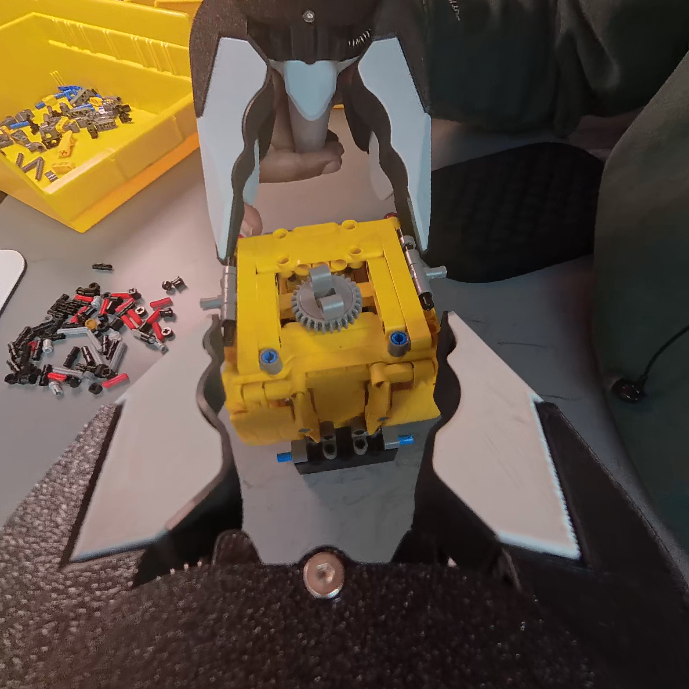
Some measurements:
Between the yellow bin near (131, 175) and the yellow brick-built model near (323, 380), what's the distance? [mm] around 321 mm
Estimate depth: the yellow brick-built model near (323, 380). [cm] around 13.5 cm
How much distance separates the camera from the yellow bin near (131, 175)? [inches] around 12.9 in
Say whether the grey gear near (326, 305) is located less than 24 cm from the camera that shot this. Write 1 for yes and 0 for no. 1
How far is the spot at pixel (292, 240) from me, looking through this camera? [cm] around 16.1 cm
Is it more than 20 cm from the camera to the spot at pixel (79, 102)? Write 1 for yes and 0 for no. 1
